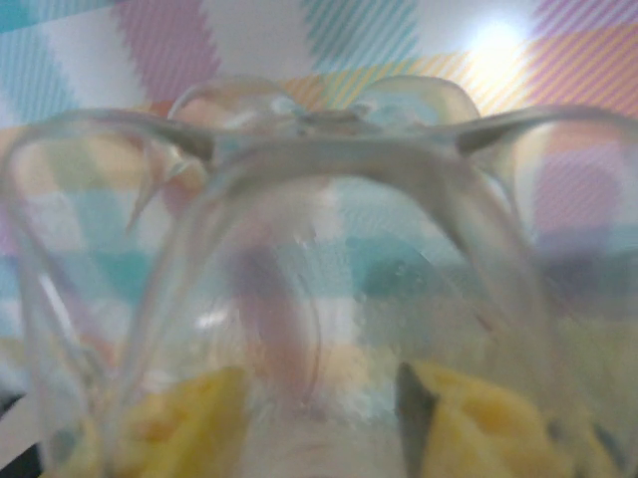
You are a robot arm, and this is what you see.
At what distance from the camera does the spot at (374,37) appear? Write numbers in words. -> thirteen inches
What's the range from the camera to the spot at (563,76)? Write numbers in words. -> twelve inches
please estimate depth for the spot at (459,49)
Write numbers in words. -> twelve inches
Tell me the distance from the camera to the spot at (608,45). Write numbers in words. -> eleven inches
